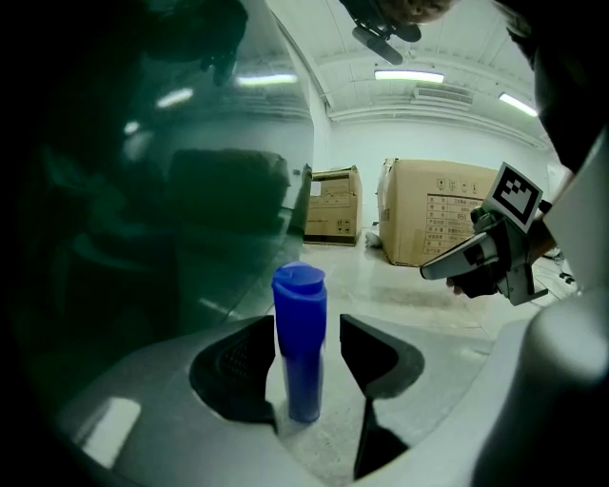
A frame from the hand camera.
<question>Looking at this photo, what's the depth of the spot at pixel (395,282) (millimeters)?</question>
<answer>419 mm.</answer>
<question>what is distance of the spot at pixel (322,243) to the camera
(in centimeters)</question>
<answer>Close to 104.7 cm.</answer>
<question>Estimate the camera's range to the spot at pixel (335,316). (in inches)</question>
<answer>About 11.4 in from the camera.</answer>
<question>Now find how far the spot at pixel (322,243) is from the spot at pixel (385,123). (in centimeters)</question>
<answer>I get 340.6 cm.</answer>
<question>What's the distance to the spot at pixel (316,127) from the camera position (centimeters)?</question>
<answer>186.4 cm from the camera.</answer>
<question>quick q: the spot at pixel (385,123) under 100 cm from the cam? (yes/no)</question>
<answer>no</answer>
